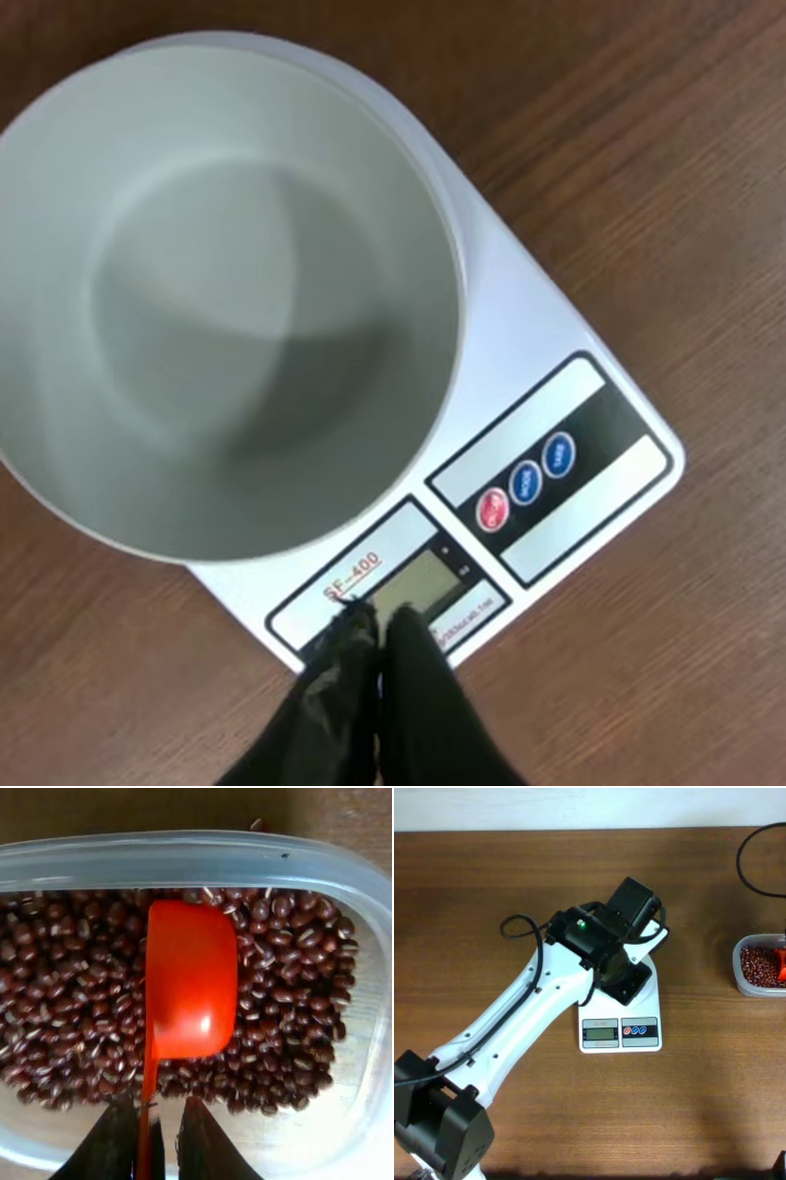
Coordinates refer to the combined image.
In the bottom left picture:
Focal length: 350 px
gripper tip distance to the red-brown beans located at (44, 1006):
5.9 cm
move to the orange-red scoop located at (189, 979) in tool frame:
Right 0.9 cm, then up 2.7 cm, then forward 2.7 cm
